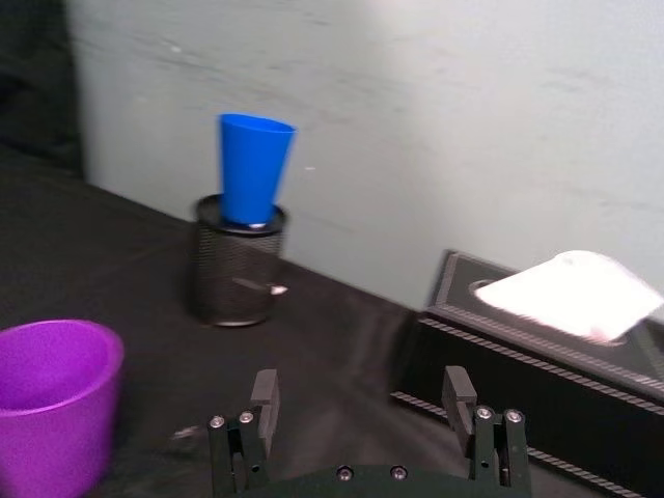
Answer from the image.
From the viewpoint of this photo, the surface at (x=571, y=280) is 30.4 centimeters away.
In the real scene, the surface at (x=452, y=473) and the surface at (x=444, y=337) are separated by 9.2 centimeters, point to point.
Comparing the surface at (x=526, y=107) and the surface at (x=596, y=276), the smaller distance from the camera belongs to the surface at (x=596, y=276).
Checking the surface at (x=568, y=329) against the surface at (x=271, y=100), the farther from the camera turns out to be the surface at (x=271, y=100).
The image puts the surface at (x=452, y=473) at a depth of 27.9 centimeters.
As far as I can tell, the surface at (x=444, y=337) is 29.0 centimeters from the camera.
